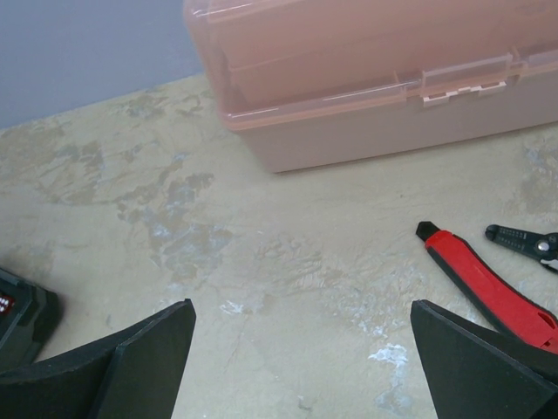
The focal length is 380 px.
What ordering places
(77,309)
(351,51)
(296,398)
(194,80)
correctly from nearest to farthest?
(351,51) < (296,398) < (77,309) < (194,80)

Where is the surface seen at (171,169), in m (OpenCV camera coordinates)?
(-0.134, -0.050, 0.488)

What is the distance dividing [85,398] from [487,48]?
0.34 metres

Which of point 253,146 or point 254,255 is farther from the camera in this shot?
point 254,255

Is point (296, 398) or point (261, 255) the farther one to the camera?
point (261, 255)

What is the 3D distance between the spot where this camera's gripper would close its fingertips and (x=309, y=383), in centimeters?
22.4

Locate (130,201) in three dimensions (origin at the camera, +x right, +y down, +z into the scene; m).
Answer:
(-0.182, -0.010, 0.481)

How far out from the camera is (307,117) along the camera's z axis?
0.33m

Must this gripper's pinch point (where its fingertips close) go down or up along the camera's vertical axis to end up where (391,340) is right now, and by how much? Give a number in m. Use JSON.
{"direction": "down", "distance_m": 0.080}

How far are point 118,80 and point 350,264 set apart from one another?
42.4 centimetres

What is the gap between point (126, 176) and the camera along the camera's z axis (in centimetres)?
50.1

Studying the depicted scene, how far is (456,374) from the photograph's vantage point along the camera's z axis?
100mm

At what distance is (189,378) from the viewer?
0.36m

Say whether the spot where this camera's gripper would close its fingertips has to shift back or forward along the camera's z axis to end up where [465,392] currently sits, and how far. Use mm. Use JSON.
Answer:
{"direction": "back", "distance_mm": 51}

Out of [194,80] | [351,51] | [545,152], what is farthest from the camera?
[194,80]

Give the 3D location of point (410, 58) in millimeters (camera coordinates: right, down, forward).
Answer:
(108, -124, 304)

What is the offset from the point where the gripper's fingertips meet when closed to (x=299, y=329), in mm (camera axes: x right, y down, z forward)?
(11, 76, 213)

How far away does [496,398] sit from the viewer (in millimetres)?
79

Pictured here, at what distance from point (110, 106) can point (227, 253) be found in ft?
1.04

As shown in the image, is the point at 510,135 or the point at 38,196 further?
the point at 38,196

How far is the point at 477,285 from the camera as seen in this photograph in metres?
0.32

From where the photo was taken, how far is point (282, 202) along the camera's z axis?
42.5 cm

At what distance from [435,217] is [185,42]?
39.0 centimetres

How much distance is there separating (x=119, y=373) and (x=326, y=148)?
1.078ft

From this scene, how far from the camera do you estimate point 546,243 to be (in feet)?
1.06

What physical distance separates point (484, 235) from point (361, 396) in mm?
190

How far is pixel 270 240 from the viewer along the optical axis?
0.41 metres
